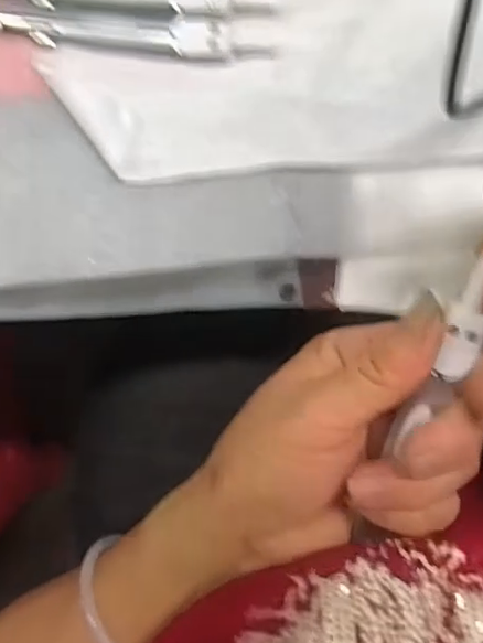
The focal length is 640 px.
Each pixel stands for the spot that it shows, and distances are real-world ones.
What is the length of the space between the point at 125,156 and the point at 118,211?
0.074ft

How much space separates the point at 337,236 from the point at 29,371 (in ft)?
2.239

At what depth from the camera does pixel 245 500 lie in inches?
9.42

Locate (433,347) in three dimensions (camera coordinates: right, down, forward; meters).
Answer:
(0.062, 0.008, 0.213)

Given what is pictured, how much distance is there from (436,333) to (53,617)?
215 millimetres

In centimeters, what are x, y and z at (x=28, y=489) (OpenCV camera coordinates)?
(-28.9, 22.3, 87.7)

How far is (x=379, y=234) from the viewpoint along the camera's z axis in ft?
0.886

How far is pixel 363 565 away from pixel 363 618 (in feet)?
0.058

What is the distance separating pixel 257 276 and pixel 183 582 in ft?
0.409

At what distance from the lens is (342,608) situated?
22.5 centimetres

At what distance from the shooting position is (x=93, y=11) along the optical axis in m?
0.248

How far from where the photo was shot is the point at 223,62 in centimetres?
25.2

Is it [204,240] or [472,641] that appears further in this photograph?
[204,240]

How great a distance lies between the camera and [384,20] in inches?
9.83

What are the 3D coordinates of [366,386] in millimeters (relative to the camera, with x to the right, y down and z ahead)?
(41, 21, 219)

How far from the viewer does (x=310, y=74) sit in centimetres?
25.4

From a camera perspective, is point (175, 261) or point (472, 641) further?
point (175, 261)

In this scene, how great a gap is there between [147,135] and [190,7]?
56 millimetres

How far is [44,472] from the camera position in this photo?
889 mm

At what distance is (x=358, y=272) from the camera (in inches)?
10.85
